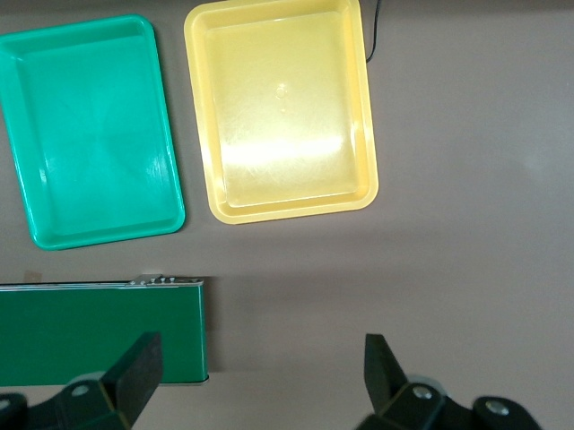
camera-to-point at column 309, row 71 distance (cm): 54
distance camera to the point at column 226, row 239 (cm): 57
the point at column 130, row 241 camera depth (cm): 57
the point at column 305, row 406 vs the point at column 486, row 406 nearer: point at column 486, row 406
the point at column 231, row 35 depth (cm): 54
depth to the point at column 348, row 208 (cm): 54
